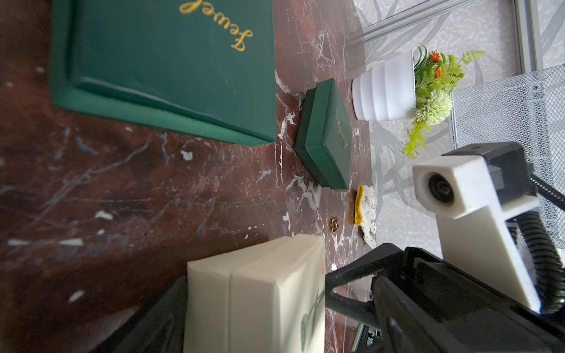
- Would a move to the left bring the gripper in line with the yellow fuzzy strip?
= No
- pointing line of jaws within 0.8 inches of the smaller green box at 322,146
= No
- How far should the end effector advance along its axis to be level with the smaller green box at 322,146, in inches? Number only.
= 4.3
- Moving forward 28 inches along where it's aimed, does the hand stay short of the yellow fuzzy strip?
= No
